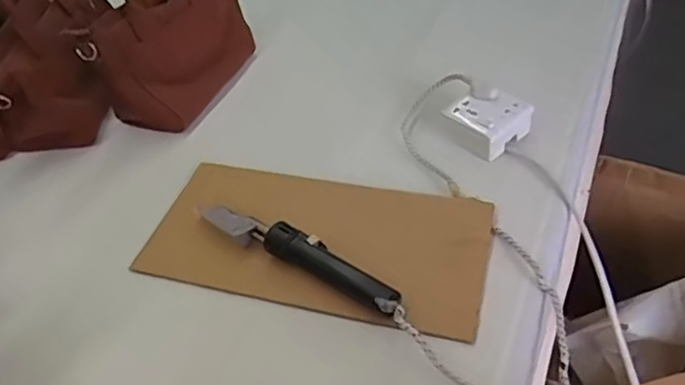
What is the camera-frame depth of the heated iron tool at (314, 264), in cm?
64.8
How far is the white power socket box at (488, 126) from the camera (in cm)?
78.5
